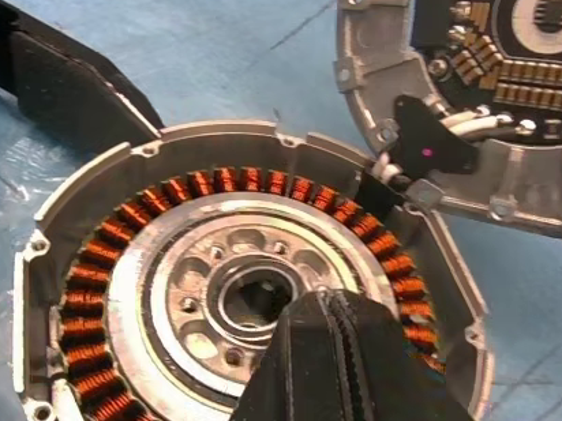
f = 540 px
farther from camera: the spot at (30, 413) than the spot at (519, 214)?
No
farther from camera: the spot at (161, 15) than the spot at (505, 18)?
Yes
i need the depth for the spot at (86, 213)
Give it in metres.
About 0.122 m
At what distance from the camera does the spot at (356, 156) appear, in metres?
About 0.139 m
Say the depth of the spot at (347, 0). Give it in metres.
About 0.133 m
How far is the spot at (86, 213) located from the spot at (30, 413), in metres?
About 0.048 m
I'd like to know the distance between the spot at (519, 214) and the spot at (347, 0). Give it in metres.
About 0.065 m
